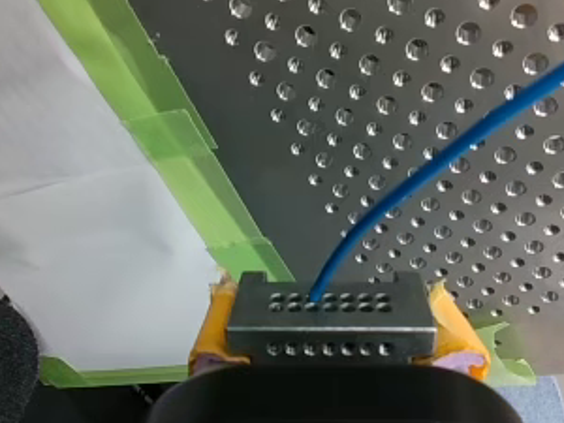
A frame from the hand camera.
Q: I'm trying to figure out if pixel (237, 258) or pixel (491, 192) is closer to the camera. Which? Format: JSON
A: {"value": "pixel (491, 192)"}
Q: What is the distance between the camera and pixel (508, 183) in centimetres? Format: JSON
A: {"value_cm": 25.4}
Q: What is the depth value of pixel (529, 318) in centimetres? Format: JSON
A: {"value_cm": 31.5}
